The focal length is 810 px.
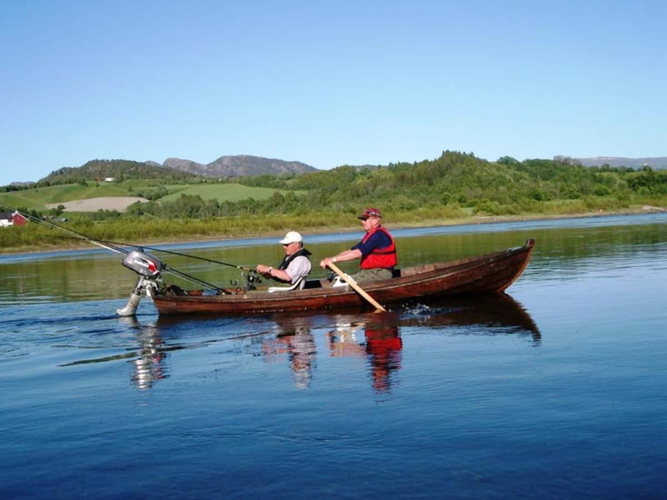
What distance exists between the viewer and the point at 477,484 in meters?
5.62

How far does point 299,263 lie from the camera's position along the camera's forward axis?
1574 cm

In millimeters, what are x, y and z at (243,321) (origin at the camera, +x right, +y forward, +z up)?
(-1709, 15406, -1360)

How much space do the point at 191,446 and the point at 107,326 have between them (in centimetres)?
939

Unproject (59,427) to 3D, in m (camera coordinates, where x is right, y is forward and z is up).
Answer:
(-2.67, 7.90, -1.73)

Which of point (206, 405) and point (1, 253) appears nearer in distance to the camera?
point (206, 405)

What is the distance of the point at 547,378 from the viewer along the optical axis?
27.8ft

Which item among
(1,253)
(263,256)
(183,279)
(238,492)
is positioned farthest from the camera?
(1,253)

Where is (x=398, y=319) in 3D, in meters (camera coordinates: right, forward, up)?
(1.15, 14.22, -1.22)

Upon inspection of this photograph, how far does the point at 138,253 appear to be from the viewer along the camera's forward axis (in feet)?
54.5

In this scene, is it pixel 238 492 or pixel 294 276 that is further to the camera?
pixel 294 276

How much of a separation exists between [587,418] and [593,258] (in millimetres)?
18280

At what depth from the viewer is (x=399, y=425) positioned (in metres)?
7.05

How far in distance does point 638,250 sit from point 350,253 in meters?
14.7

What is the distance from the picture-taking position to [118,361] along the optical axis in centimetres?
1178

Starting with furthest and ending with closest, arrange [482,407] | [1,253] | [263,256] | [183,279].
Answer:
[1,253]
[263,256]
[183,279]
[482,407]

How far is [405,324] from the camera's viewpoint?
13.6 metres

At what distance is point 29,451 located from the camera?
23.4 ft

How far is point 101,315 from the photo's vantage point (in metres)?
17.5

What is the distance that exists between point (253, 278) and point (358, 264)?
37.9 feet

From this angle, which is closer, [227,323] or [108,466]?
[108,466]

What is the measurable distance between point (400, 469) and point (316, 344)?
6116 millimetres

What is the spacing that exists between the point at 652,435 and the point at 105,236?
6199 centimetres
